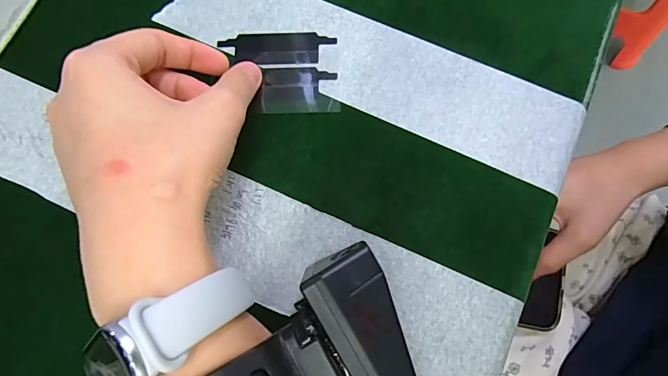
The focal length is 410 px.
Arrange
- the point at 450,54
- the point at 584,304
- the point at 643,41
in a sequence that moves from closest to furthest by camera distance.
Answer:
the point at 450,54 → the point at 584,304 → the point at 643,41

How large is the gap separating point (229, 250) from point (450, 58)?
0.152 metres

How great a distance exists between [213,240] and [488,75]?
16.5 cm

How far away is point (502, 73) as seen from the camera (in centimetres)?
21.4

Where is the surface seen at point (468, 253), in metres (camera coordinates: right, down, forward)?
(0.064, 0.031, 0.192)

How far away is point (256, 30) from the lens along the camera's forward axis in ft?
0.737

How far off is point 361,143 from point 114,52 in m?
0.116

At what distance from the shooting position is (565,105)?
0.209m

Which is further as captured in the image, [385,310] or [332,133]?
[332,133]

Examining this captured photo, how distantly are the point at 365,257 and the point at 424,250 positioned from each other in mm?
51

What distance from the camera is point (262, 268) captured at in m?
0.194

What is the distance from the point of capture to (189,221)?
0.455 feet

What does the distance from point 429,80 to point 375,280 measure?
0.382 ft

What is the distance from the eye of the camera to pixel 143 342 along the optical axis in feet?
0.363

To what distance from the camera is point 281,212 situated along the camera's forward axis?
0.201 m

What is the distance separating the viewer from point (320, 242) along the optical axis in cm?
19.6

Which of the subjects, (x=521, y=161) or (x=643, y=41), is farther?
(x=643, y=41)

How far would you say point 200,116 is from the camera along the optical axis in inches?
6.15

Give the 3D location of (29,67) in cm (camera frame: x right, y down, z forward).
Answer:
(-16.9, -6.7, 22.6)

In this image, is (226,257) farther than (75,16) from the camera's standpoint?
No

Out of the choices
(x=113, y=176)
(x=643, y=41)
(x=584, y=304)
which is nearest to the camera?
(x=113, y=176)

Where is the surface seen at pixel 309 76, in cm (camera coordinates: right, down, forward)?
(-1.3, -5.9, 21.5)

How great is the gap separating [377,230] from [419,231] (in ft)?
0.066
